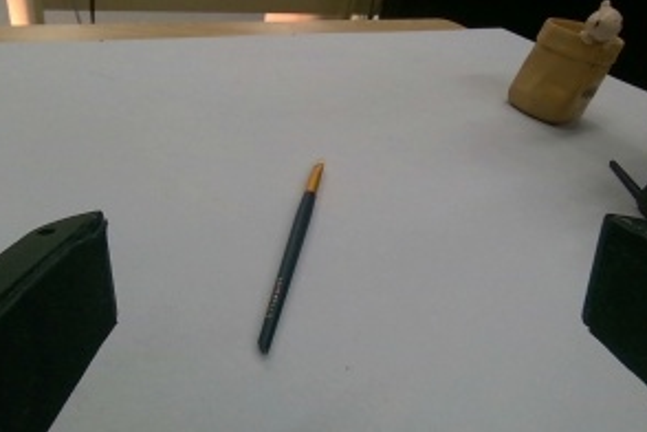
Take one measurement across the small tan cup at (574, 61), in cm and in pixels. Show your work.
Physical span ≈ 6.7 cm
Edges: (536, 41), (604, 77)
Span in pixels = sqrt((604 - 536)^2 + (77 - 41)^2) = 77 px
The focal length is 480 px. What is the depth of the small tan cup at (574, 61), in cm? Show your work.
Depth = focal length * physical span / span in pixels = 480 * 6.7 / 77 = 41.8 cm
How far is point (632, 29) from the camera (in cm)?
99.3
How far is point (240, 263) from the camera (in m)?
0.21
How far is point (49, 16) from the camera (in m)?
1.40
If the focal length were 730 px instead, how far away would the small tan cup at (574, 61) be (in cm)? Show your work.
Depth = focal length * physical span / span in pixels = 730 * 6.7 / 77 = 63.5 cm
